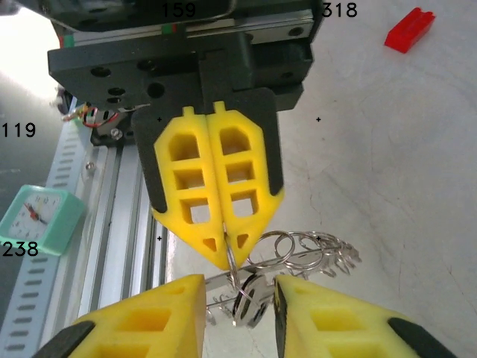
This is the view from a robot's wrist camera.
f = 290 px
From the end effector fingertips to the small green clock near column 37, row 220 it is 28 centimetres.
